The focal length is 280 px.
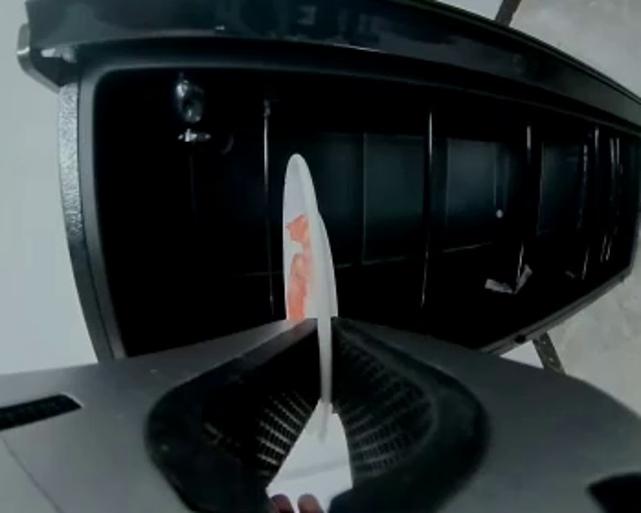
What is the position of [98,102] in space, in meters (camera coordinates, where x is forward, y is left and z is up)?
(0.166, 0.185, 0.114)

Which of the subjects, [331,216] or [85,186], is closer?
[85,186]

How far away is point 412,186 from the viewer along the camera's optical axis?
60.5cm

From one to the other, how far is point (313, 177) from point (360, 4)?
403 millimetres

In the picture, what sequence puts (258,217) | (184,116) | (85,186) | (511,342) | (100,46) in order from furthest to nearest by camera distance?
(258,217), (511,342), (184,116), (85,186), (100,46)

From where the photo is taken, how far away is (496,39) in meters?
0.173

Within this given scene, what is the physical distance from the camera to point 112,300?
229 mm

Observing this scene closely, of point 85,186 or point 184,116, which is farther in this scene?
point 184,116

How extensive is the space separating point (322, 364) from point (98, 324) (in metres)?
0.241

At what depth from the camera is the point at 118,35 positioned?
0.135 metres

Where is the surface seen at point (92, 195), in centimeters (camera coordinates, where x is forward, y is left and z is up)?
(19.0, 19.0, 3.9)

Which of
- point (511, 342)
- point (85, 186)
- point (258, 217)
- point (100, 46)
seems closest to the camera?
point (100, 46)

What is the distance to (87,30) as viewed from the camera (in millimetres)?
125

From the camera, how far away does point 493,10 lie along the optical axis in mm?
613

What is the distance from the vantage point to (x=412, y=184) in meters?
0.603

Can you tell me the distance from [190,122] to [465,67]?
27.5cm

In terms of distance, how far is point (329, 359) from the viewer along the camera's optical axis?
0.360 ft

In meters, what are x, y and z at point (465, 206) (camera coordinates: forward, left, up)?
(0.666, -0.377, 0.114)

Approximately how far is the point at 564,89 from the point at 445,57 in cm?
19.8

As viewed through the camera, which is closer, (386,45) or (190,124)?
(386,45)

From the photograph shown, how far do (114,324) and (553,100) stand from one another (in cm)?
56.9

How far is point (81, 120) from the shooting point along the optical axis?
16.4cm

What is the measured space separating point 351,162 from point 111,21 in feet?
1.585
